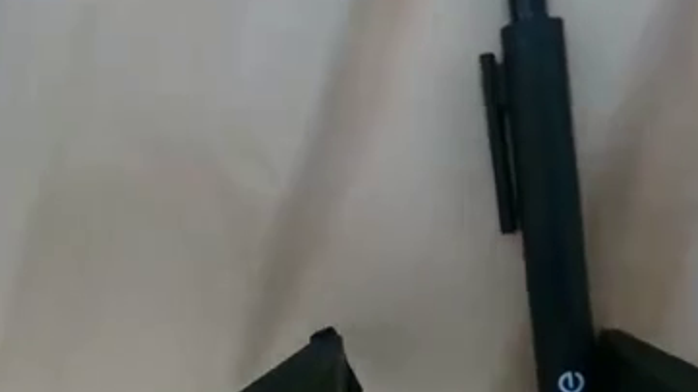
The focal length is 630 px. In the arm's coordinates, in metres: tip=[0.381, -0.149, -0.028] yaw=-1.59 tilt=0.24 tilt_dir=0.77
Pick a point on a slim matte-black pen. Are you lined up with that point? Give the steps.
Slim matte-black pen: pixel (559, 294)
Going straight down, the gripper lands at: (465, 351)
Error right in the picture ≈ 0.015 m
Error up in the picture ≈ 0.012 m
Picture right, in the arm's axes = (cos(yaw), sin(yaw)) = (cos(-1.59), sin(-1.59)) = (-0.019, -1.000)
Picture up, in the arm's axes = (-sin(yaw), cos(yaw)) = (1.000, -0.019)
Move = error right * picture right + error up * picture up = 0.015 * (-0.019, -1.000) + 0.012 * (1.000, -0.019) = (0.012, -0.015) m
New position = tip + move = (0.381, -0.149) + (0.012, -0.015) = (0.393, -0.164) m
Length of the move = sqrt(0.012^2 + (-0.015)^2) = 0.019 m
Lined up (within 0.02 m)? 0.019 < 0.02, so yes
